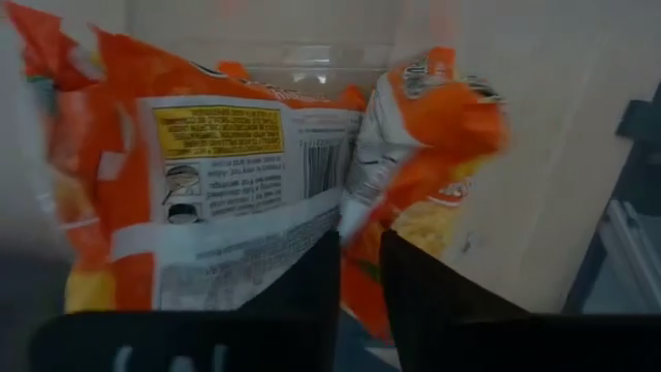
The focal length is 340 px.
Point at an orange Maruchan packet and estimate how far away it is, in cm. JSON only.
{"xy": [219, 190], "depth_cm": 9.6}
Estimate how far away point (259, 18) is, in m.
0.182
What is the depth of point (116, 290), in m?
0.094
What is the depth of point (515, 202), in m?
0.251
